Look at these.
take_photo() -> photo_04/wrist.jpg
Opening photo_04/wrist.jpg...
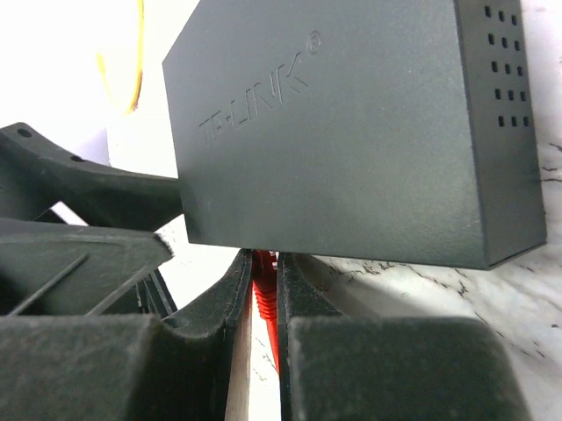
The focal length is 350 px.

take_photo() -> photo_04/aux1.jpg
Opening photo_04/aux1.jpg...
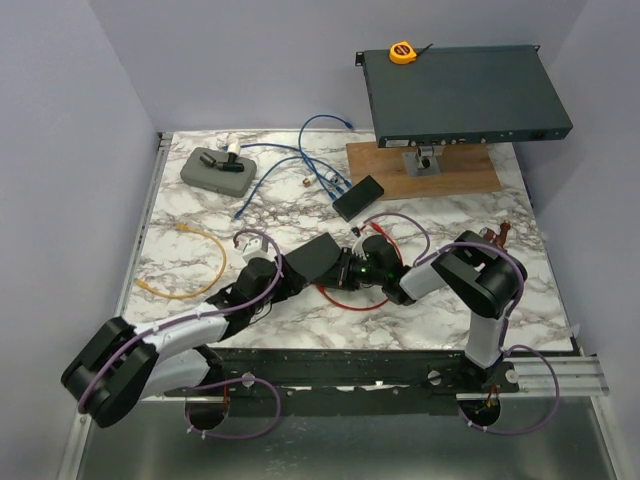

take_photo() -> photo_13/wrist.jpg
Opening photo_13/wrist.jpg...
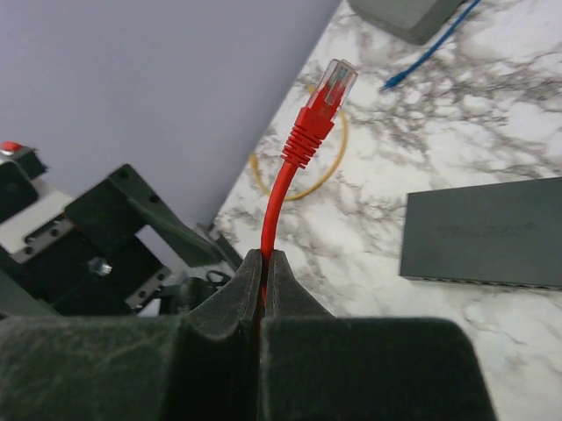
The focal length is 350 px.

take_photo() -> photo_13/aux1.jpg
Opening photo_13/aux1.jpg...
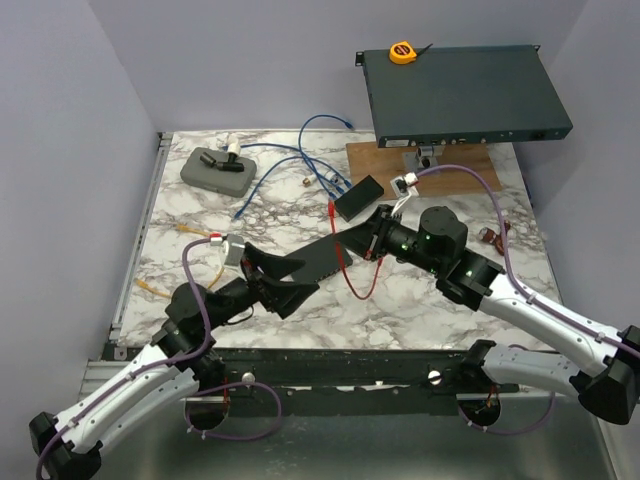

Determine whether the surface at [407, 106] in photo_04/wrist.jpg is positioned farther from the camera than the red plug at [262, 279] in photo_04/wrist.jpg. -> No.
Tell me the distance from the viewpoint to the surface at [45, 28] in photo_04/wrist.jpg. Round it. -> 47 centimetres.
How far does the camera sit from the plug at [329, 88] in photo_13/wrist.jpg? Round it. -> 13 centimetres.
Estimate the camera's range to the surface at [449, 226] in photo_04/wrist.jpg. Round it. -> 6 centimetres.
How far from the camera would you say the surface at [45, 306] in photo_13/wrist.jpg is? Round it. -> 22 centimetres.
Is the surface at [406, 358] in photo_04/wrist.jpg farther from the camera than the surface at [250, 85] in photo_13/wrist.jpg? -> No.
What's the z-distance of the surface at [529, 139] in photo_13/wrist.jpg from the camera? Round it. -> 36 centimetres.
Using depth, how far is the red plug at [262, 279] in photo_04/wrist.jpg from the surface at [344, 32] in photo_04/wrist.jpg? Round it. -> 10 centimetres.
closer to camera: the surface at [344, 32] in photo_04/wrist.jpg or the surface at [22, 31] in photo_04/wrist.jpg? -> The surface at [344, 32] in photo_04/wrist.jpg.
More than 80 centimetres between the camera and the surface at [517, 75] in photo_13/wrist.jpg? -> No.
